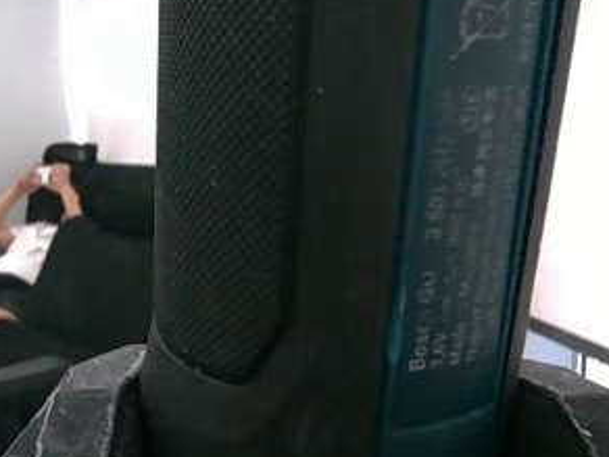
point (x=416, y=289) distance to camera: 6.3 cm.
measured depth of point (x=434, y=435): 6.9 cm.
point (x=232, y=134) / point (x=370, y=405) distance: 2.4 cm.
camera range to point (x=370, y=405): 6.5 cm.
